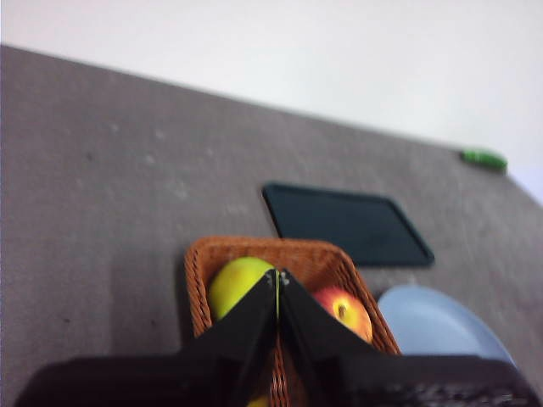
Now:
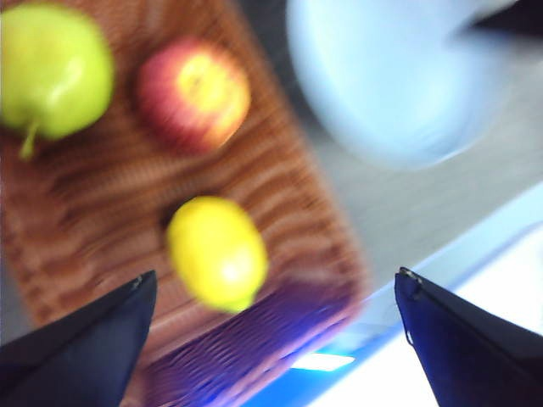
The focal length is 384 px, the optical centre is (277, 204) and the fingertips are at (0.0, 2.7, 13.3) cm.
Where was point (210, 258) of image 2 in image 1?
out of view
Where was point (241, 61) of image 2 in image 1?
[365, 308]
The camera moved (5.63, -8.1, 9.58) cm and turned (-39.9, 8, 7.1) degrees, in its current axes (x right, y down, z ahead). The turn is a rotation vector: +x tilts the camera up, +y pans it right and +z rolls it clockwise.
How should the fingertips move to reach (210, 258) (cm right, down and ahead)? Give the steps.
Same point in image 1: out of view, so can't triangulate
Depth ≈ 23.0 cm
Right of the camera = (x − centre x) × depth / focal length = (210 − 277) × 23.0 / 384 = -4.0 cm
Down from the camera = (y − centre y) × depth / focal length = (258 − 204) × 23.0 / 384 = 3.2 cm
From the fingertips = (right, down, depth) − fingertips = (-4.0, 3.2, 23.0) − (0.0, 2.7, 13.3) = (-4.0, 0.5, 9.7) cm
Would closing now pinch that exact spot? no
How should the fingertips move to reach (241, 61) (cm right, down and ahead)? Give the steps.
Same point in image 1: (365, 308)
Lens distortion: small
Corrected for the turn = (365, 308) rotated by (39.9, -8, -7.1) degrees = (307, 19)
Parallax in x = 307 − 241 = 66 px
Pixels from centre = 307 − 277 = 30 px
Depth = (focal length × move right − pixels from centre × move ahead) / parallax = (384 × 5.63 − 30 × 9.58) / 66 = (2161.92 − 287.4) / 66 = 1874.52 / 66 = 28.4 cm
Right of the camera = (x − centre x) × depth / focal length = (241 − 277) × 28.4 / 384 = -2.7 cm
Down from the camera = (y − centre y) × depth / focal length = (61 − 204) × 28.4 / 384 = -10.6 cm
From the fingertips = (right, down, depth) − fingertips = (-2.7, -10.6, 28.4) − (0.0, 2.7, 13.3) = (-2.7, -13.3, 15.1) cm
Would closing now pinch that exact spot? no
